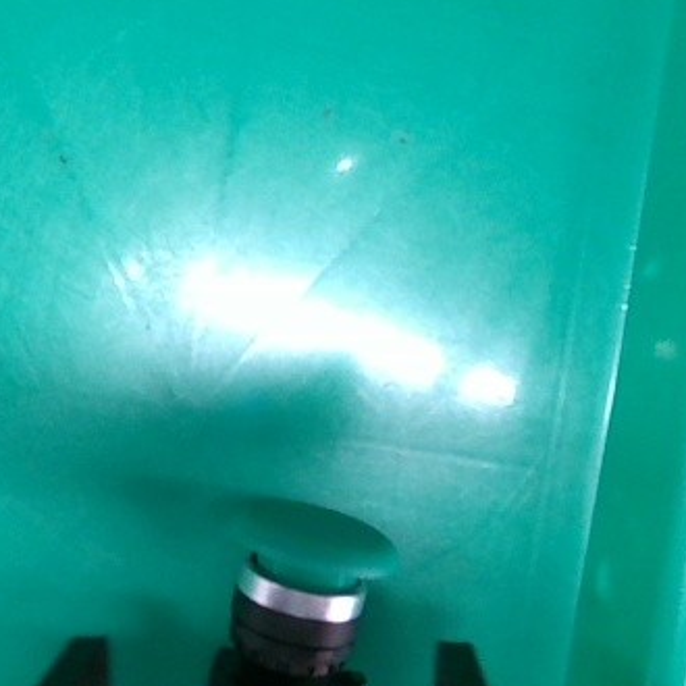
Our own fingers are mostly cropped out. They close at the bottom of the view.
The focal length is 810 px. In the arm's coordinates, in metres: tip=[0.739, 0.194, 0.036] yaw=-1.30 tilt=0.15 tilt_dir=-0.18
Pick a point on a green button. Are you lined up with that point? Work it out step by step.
Green button: pixel (283, 666)
Where the gripper would land: (276, 661)
Error right in the image: about 0.002 m
Error up in the image: about -0.001 m
Image right, in the arm's axes = (cos(yaw), sin(yaw)) = (cos(-1.30), sin(-1.30)) = (0.267, -0.964)
Image up, in the arm's axes = (-sin(yaw), cos(yaw)) = (0.964, 0.267)
Move = error right * image right + error up * image up = 0.002 * (0.267, -0.964) + (-0.001) * (0.964, 0.267) = (0.000, -0.002) m
New position = tip + move = (0.739, 0.194) + (0.000, -0.002) = (0.739, 0.192) m
Distance to move = sqrt(0.000^2 + (-0.002)^2) = 0.002 m
Lined up (within 0.02 m)? 0.002 < 0.02, so yes
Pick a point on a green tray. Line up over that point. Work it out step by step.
Green tray: pixel (179, 198)
Where the gripper would land: (276, 661)
Error right in the image: about -0.021 m
Error up in the image: about 0.108 m
Image right, in the arm's axes = (cos(yaw), sin(yaw)) = (cos(-1.30), sin(-1.30)) = (0.267, -0.964)
Image up, in the arm's axes = (-sin(yaw), cos(yaw)) = (0.964, 0.267)
Move = error right * image right + error up * image up = -0.021 * (0.267, -0.964) + 0.108 * (0.964, 0.267) = (0.099, 0.049) m
New position = tip + move = (0.739, 0.194) + (0.099, 0.049) = (0.838, 0.243) m
Distance to move = sqrt(0.099^2 + 0.049^2) = 0.110 m
Lined up before the move (within 0.02 m)? 0.110 >= 0.02, so no
